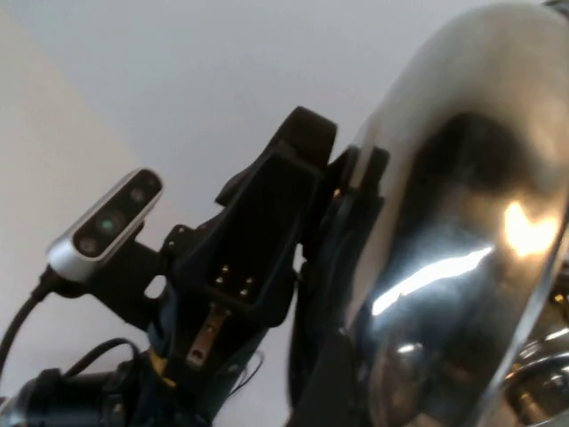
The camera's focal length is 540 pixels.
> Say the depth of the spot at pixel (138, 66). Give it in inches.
24 in
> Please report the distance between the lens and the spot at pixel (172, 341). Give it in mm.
250 mm
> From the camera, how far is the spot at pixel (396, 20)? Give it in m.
0.59 m
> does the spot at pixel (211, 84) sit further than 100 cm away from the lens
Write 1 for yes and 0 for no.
0
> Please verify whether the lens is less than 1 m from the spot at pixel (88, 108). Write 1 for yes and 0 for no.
1
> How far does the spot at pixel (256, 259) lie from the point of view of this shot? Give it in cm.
23 cm
